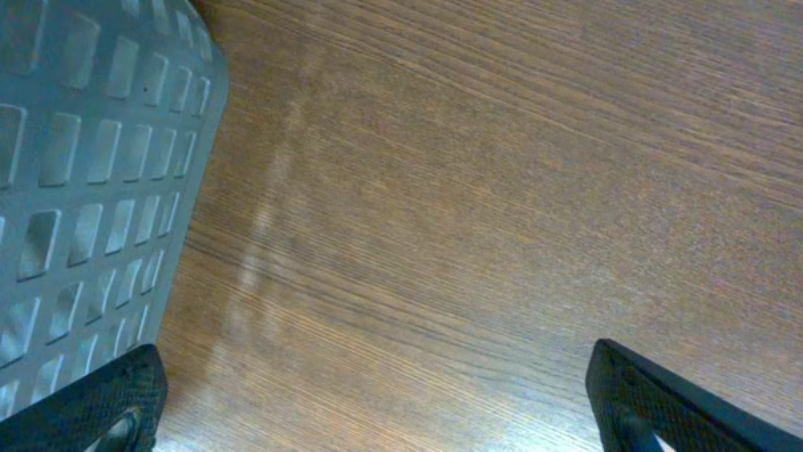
How far in the gripper's pointing direction does the grey basket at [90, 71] lie beyond the fingertips? The grey basket is 9.4 cm ahead.
How far must the arm move sideways so the gripper is aligned with the grey basket? Probably 10.6 cm left.
